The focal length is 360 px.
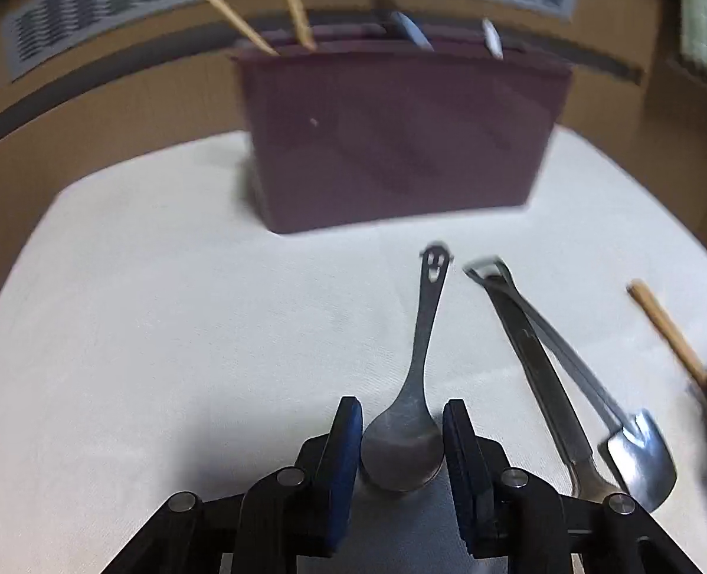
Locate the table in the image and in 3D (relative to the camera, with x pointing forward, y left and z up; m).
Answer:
[134,357], at (0.149, 0.106, -0.031)

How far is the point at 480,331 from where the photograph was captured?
0.512ft

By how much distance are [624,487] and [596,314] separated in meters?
0.094

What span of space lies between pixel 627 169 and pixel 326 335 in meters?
0.527

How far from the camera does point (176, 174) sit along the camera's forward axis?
10.61 inches

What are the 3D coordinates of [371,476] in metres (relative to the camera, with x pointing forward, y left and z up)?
(0.112, -0.005, -0.064)

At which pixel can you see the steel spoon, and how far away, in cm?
[414,387], 13.8 cm

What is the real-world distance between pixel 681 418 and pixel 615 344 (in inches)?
2.16

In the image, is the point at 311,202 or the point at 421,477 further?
the point at 311,202

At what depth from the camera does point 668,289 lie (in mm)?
174

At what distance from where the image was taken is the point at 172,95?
10.87 inches

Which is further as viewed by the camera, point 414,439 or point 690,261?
point 690,261

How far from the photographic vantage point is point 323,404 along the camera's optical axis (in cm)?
13.4

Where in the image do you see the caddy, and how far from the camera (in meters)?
(399, 139), 0.175 meters

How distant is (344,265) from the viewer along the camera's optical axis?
18.8 cm

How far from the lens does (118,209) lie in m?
0.241

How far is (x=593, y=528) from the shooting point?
0.174ft

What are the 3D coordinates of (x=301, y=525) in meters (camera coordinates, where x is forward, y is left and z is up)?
(0.064, 0.012, -0.049)

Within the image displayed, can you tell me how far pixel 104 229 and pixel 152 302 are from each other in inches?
4.26

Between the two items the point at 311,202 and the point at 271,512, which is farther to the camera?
the point at 311,202
